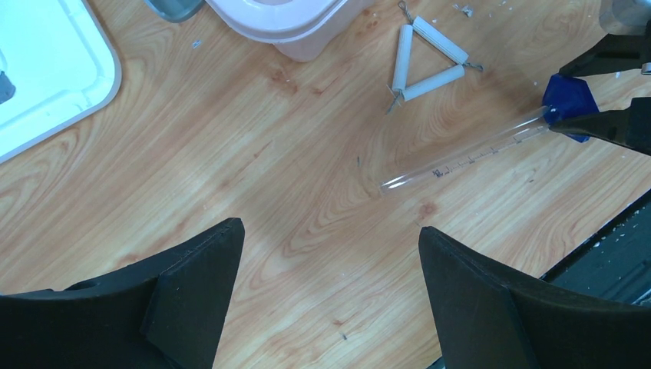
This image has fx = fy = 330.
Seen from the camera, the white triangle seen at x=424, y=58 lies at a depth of 28 centimeters.
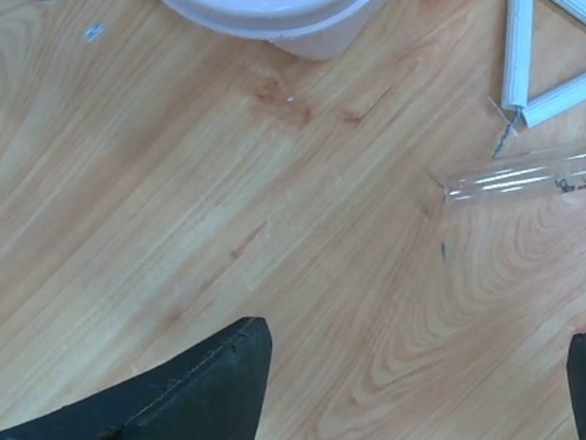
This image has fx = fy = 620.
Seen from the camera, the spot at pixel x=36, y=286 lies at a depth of 29 centimeters.
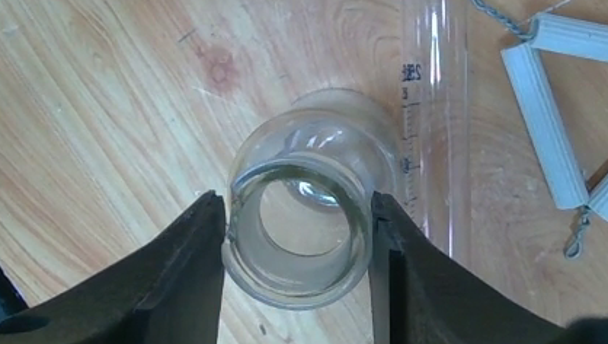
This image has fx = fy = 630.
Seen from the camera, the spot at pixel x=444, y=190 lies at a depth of 21 centimeters.
